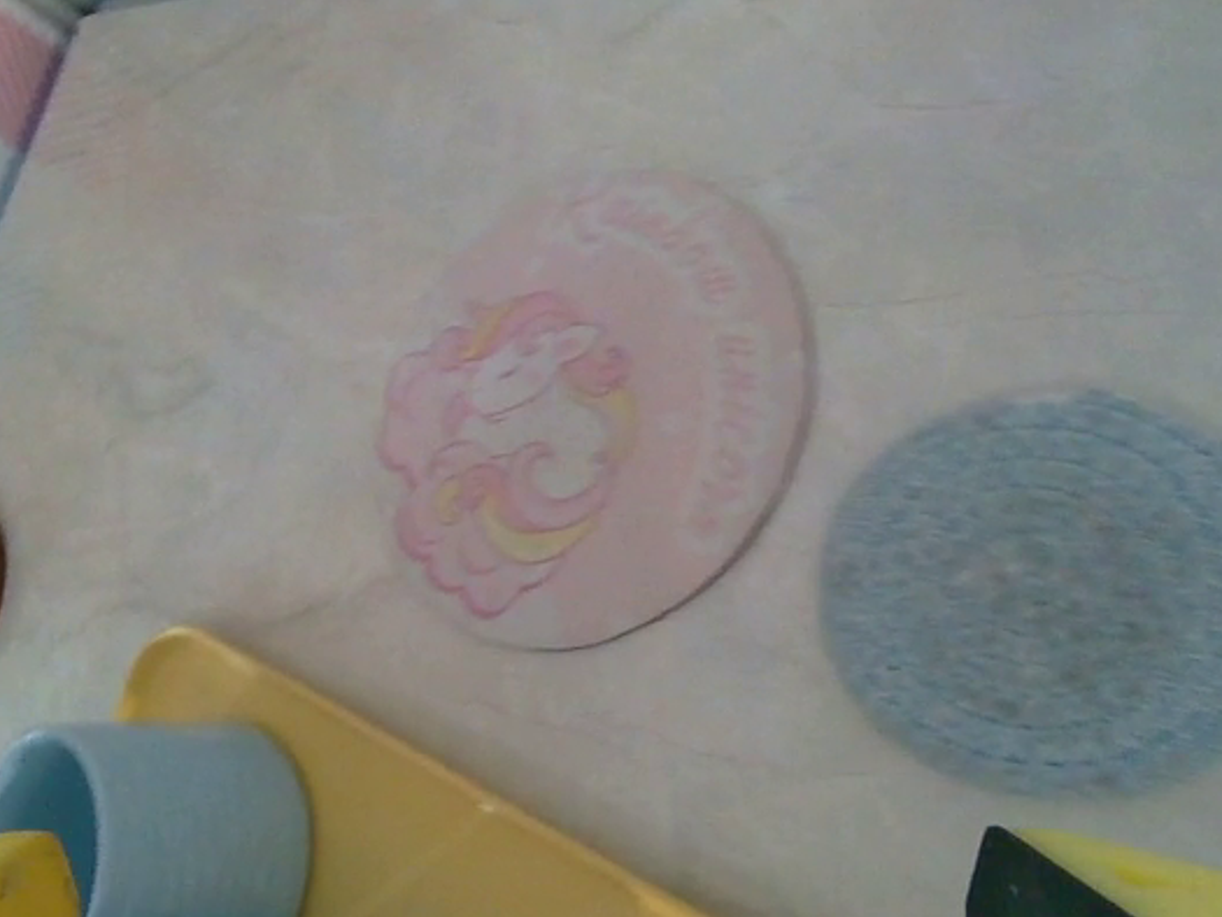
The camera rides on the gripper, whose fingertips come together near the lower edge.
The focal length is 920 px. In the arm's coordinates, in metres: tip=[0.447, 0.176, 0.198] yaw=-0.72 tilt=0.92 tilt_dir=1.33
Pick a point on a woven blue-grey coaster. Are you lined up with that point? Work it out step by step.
Woven blue-grey coaster: pixel (1043, 576)
Spot straight below the gripper: (883, 855)
Offset right in the image ≈ 0.049 m
Offset up in the image ≈ 0.067 m
Image right, in the arm's axes = (cos(yaw), sin(yaw)) = (cos(-0.72), sin(-0.72)) = (0.752, -0.659)
Image up, in the arm's axes = (-sin(yaw), cos(yaw)) = (0.659, 0.752)
Move = offset right · image right + offset up · image up = 0.049 · (0.752, -0.659) + 0.067 · (0.659, 0.752) = (0.081, 0.018) m
New position = tip + move = (0.447, 0.176) + (0.081, 0.018) = (0.528, 0.194) m
Length of the move = √(0.081² + 0.018²) = 0.083 m
Lined up (within 0.02 m)? 0.083 ≥ 0.02, so no
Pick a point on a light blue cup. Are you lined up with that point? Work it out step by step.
Light blue cup: pixel (180, 827)
Spot straight below the gripper: (883, 855)
Offset right in the image ≈ -0.211 m
Offset up in the image ≈ 0.010 m
Image right, in the arm's axes = (cos(yaw), sin(yaw)) = (cos(-0.72), sin(-0.72)) = (0.752, -0.659)
Image up, in the arm's axes = (-sin(yaw), cos(yaw)) = (0.659, 0.752)
Move = offset right · image right + offset up · image up = -0.211 · (0.752, -0.659) + 0.010 · (0.659, 0.752) = (-0.152, 0.147) m
New position = tip + move = (0.447, 0.176) + (-0.152, 0.147) = (0.295, 0.323) m
Length of the move = √((-0.152)² + 0.147²) = 0.211 m
Lined up (within 0.02 m)? 0.211 ≥ 0.02, so no
